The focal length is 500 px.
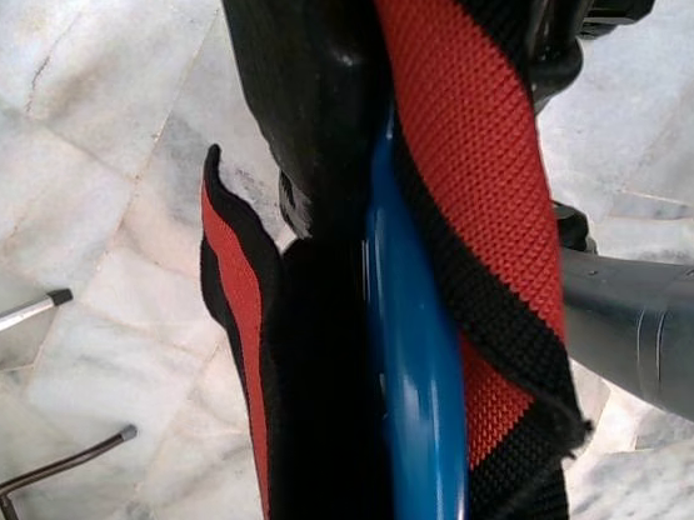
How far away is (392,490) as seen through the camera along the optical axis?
0.201ft

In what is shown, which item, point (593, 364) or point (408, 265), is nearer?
point (408, 265)

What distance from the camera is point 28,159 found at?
33.32 inches

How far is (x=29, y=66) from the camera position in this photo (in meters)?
0.799

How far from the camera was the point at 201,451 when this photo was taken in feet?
3.376

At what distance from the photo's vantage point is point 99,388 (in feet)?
3.236

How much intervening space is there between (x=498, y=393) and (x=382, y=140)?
0.037 meters

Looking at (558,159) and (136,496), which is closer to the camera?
(558,159)

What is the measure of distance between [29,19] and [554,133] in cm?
85.2

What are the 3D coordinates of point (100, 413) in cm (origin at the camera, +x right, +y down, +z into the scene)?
(-50.3, 31.3, 100.7)

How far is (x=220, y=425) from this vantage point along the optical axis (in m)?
1.008

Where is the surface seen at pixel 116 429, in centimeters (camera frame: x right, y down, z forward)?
(-47.6, 35.0, 101.8)

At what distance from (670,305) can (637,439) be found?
0.906m

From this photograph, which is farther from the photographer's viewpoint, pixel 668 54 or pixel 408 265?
pixel 668 54

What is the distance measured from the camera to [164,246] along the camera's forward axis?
0.889 metres

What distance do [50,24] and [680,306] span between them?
0.913 meters

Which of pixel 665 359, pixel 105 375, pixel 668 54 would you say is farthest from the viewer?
pixel 105 375

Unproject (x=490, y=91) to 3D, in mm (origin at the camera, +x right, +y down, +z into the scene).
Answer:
(18, -21, 62)

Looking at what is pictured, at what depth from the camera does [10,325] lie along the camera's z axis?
85.7 centimetres

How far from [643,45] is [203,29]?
0.688 m

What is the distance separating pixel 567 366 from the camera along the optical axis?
0.064m

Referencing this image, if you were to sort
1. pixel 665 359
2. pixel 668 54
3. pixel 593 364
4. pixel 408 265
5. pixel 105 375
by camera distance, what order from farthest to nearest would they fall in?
pixel 105 375
pixel 668 54
pixel 593 364
pixel 665 359
pixel 408 265

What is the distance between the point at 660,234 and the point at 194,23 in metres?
0.858
